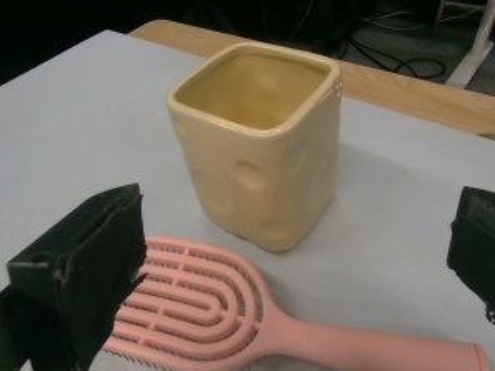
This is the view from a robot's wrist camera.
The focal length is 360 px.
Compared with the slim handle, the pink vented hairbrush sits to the left in the photo.
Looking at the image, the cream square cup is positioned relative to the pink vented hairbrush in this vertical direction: up.
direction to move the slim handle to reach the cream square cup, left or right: left
